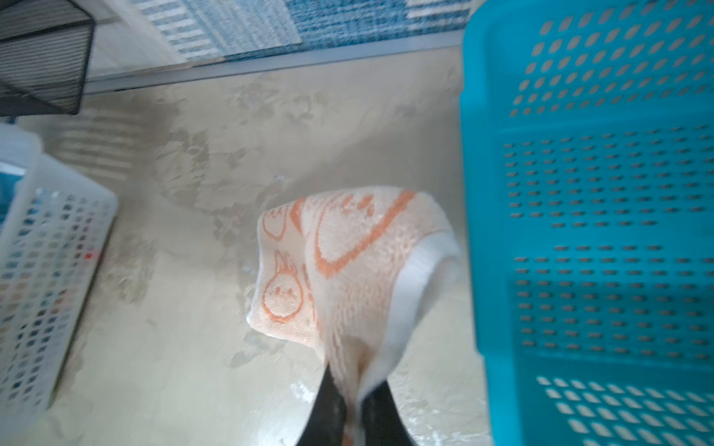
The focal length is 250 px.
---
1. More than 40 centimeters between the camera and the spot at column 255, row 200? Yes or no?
No.
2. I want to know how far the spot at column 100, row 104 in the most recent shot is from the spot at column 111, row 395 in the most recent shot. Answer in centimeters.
Around 42.0 centimeters.
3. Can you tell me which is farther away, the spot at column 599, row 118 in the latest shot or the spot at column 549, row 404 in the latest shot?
The spot at column 599, row 118 in the latest shot.
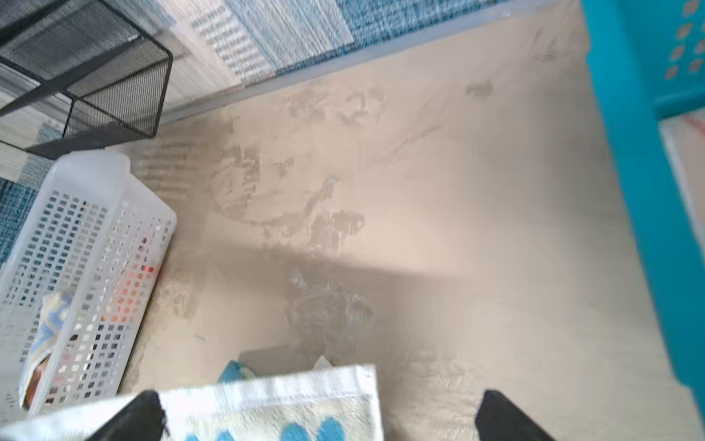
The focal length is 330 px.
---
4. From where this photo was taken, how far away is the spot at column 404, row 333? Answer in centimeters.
Around 26.9 centimeters.
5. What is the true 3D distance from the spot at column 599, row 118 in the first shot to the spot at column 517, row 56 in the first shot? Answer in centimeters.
Around 10.3 centimeters.
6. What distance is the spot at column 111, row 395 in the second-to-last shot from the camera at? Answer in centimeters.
Around 30.0 centimeters.
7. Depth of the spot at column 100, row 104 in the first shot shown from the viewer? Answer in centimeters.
Around 42.1 centimeters.
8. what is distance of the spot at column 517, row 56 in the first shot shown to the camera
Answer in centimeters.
Around 18.2 centimeters.
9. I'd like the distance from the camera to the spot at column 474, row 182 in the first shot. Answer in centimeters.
Around 14.6 centimeters.
